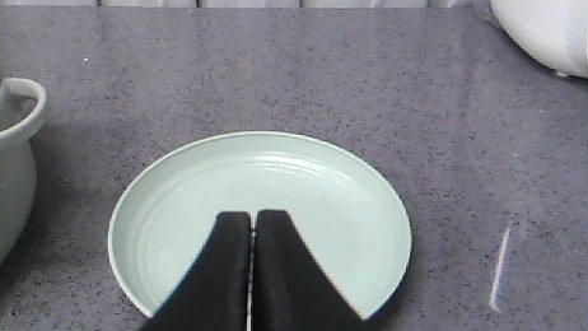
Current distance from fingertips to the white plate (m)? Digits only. 0.332
